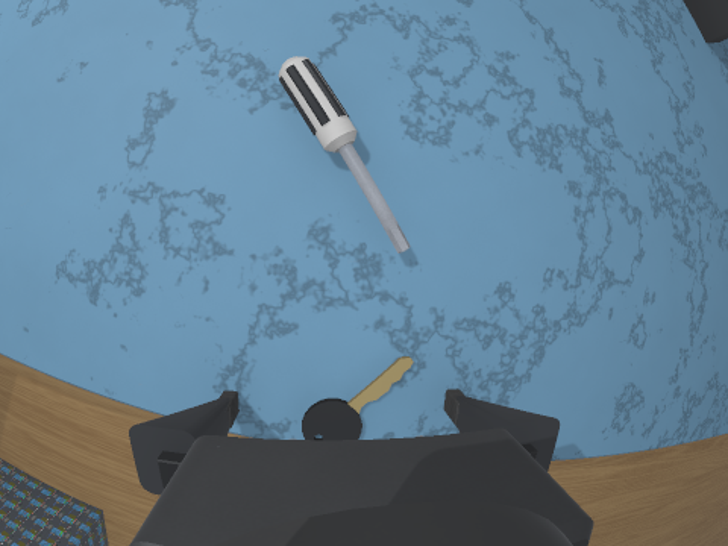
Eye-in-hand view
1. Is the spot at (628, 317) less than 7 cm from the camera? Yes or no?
no
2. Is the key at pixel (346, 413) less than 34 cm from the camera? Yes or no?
yes
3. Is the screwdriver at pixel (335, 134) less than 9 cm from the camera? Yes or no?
no
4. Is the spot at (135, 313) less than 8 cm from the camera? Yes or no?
no
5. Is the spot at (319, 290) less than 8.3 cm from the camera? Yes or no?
no
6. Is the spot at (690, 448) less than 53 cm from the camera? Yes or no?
no
